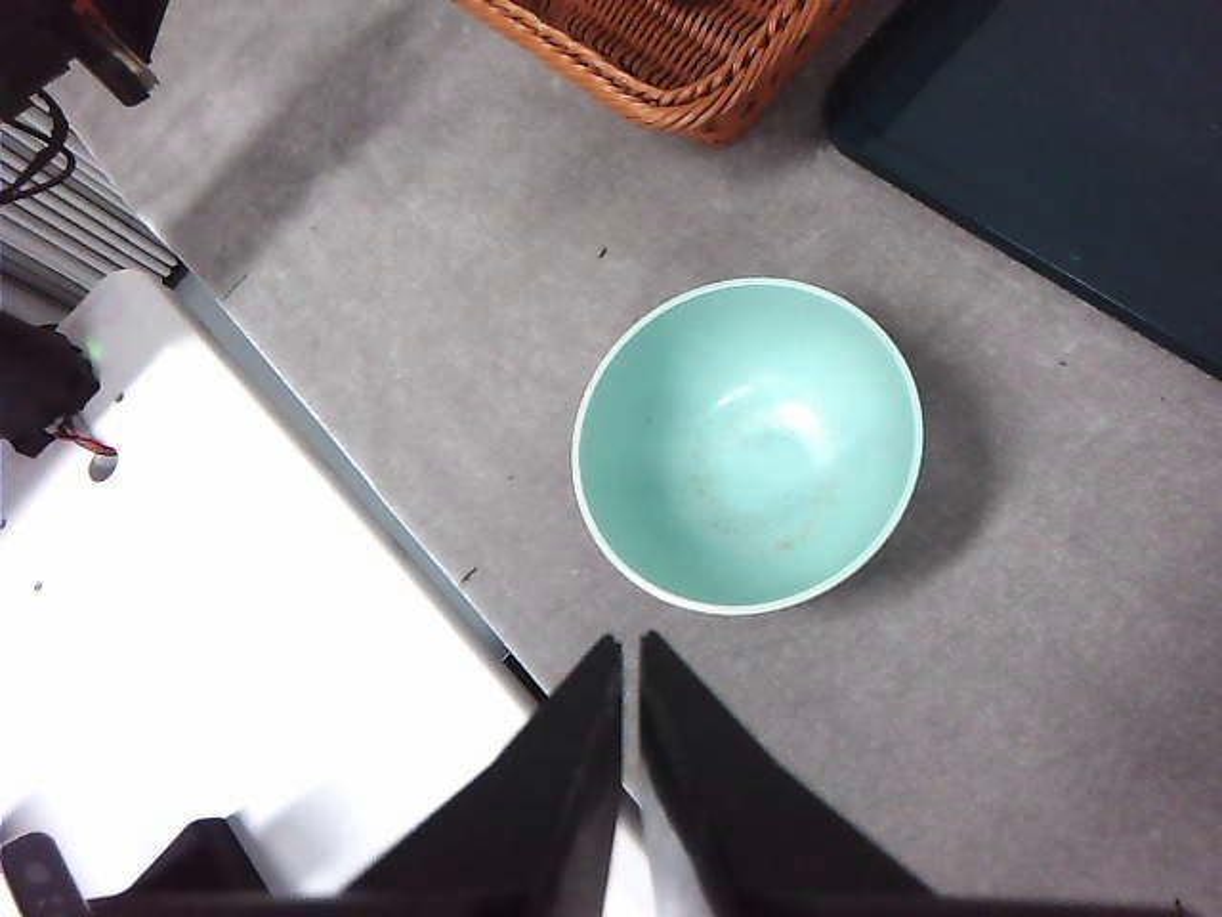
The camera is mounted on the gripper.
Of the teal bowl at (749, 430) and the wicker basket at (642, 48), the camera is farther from the wicker basket.
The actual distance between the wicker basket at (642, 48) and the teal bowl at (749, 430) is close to 8.0 inches.
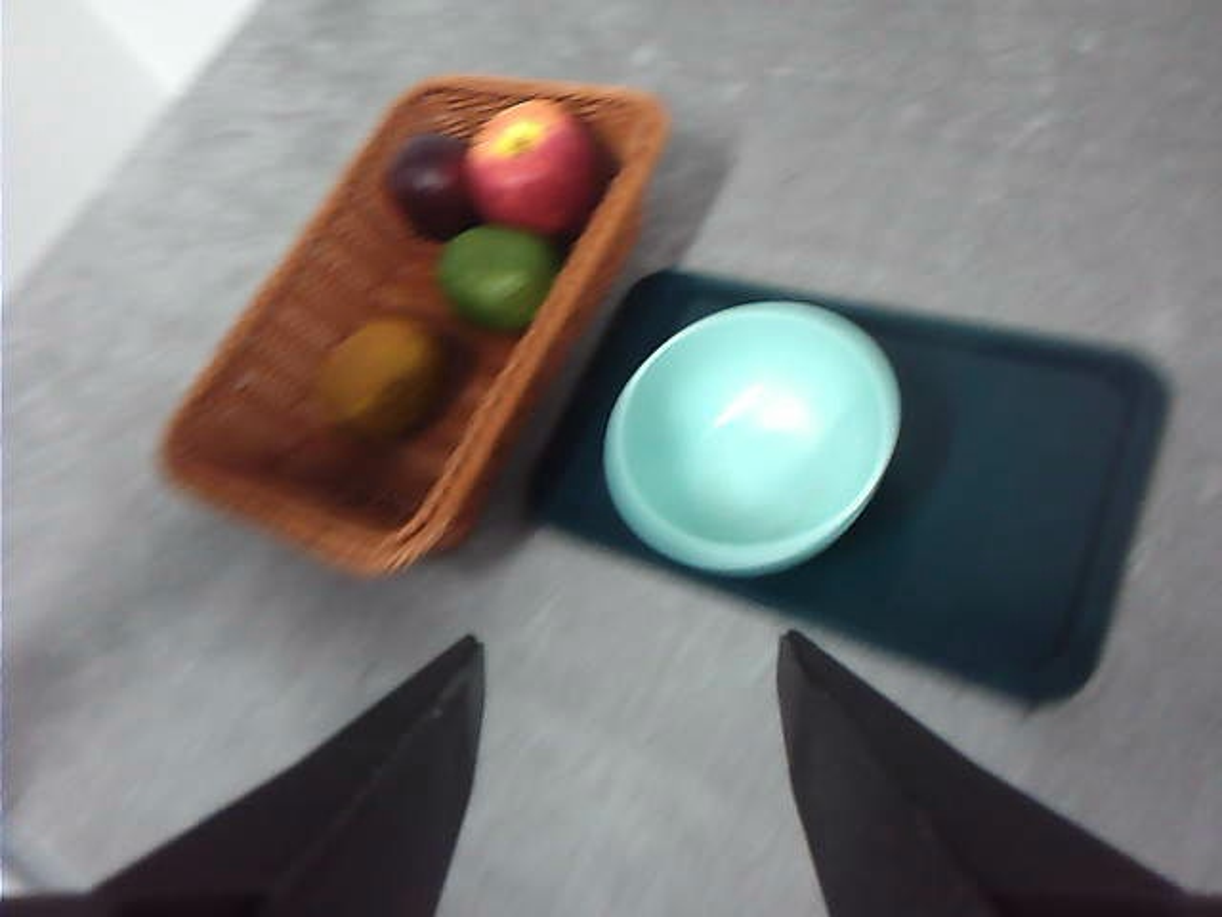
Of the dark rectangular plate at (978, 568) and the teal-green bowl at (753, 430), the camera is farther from the teal-green bowl.
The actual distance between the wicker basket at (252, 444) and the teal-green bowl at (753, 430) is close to 11.4 inches.
